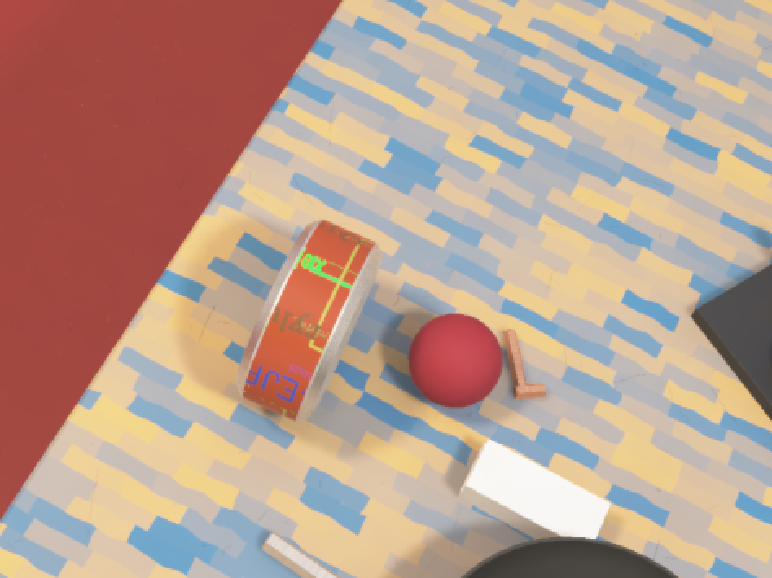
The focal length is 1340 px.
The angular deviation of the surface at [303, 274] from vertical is 87 deg.
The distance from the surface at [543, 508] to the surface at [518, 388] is 0.06 m.
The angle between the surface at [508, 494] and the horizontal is 0 deg.
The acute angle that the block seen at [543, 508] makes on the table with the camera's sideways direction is 26 deg.
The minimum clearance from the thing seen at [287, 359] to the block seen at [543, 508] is 0.07 m.
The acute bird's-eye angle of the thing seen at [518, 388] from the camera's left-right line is 81 deg.
